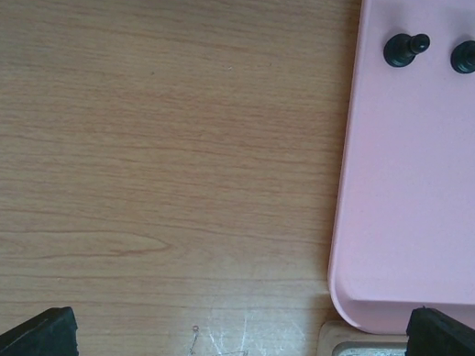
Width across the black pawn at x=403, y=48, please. I'd say 1.4 cm.
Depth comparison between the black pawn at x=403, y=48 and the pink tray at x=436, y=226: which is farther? That's the pink tray.
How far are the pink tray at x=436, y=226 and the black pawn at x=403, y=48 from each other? They're about 9.8 cm apart.
